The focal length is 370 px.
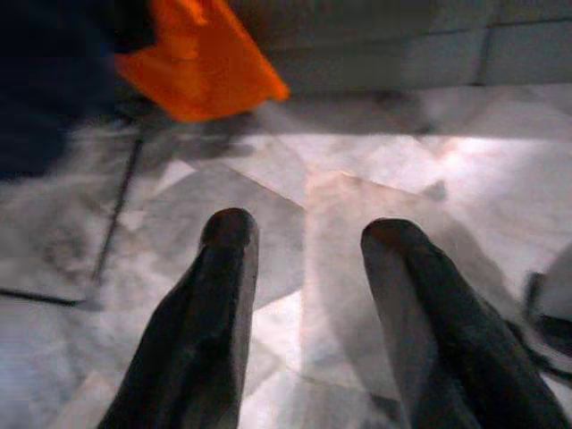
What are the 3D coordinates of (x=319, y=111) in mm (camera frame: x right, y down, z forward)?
(78, -273, 957)

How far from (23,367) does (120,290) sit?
32.4cm

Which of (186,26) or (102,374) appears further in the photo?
(102,374)

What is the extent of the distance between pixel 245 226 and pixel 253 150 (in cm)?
90.2

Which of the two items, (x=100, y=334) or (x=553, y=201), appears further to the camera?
(x=100, y=334)

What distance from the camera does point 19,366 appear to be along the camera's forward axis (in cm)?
94.2

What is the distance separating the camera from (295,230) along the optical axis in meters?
0.840

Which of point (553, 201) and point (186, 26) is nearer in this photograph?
point (186, 26)

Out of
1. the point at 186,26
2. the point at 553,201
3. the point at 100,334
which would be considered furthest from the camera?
the point at 100,334

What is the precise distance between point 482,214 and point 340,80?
0.427 m

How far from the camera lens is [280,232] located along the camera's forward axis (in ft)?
2.785

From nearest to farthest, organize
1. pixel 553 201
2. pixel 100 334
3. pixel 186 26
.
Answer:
pixel 186 26 < pixel 553 201 < pixel 100 334

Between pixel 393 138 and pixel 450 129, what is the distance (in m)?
0.128

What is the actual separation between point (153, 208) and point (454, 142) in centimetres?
78.7

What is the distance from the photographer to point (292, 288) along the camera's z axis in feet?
2.578

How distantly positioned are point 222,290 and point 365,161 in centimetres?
83.6

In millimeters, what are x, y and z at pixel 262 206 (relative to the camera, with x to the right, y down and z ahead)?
(-67, -20, 891)

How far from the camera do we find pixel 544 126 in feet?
2.632

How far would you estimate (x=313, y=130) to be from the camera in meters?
0.939

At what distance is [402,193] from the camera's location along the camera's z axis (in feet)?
2.655

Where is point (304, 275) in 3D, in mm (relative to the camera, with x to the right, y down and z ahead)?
(31, 131, 789)

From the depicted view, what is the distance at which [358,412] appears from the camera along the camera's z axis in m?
0.652

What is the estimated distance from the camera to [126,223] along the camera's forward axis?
1012 millimetres
